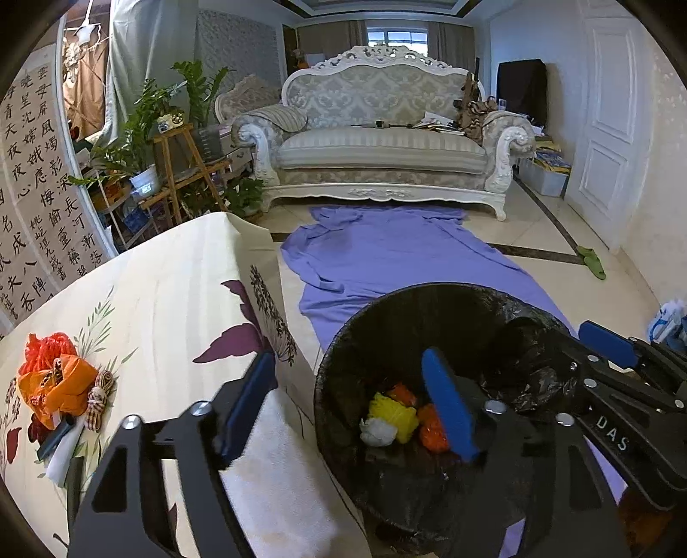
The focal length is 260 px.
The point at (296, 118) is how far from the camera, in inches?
~64.5 inches

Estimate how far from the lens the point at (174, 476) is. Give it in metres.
~0.097 metres

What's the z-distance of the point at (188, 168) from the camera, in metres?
~1.095 metres

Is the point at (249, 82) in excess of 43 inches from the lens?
Yes

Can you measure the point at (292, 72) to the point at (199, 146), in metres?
~4.046 metres

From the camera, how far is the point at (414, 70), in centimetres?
~147.6 centimetres

